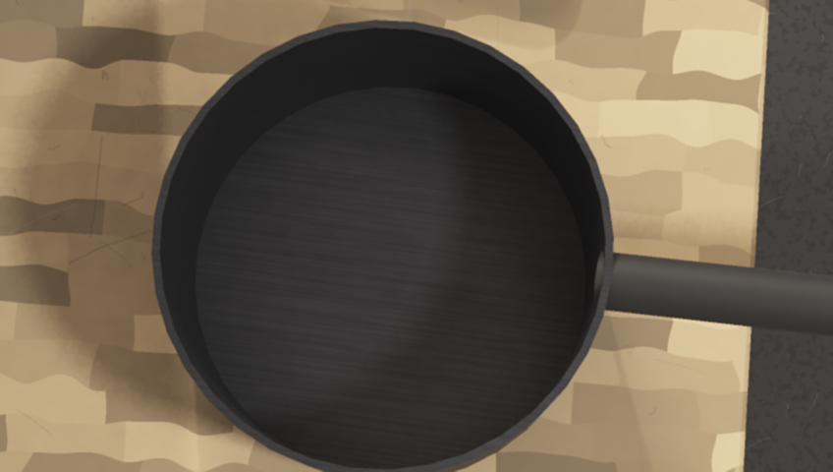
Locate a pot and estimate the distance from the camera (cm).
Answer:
(408, 252), 93.4 cm

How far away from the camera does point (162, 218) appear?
84.8cm

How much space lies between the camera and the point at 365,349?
0.929 m

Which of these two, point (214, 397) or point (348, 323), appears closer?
point (214, 397)

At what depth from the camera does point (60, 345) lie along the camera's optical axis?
936 mm

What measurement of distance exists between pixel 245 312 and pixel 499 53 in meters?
0.161

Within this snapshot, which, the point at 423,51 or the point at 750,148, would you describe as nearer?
the point at 423,51

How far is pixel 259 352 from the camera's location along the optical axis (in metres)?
0.929

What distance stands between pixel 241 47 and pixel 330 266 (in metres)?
0.100

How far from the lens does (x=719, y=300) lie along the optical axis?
0.831 meters

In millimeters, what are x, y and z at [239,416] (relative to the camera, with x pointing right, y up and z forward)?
(-65, -66, 847)

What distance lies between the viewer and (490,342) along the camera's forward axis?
928mm

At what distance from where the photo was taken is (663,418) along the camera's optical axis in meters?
0.926

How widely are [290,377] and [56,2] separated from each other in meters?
0.186

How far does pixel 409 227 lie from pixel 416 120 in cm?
4.5

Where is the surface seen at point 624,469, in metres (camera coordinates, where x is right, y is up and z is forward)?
(0.084, -0.094, 0.923)

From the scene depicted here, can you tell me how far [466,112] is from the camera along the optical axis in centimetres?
94.3
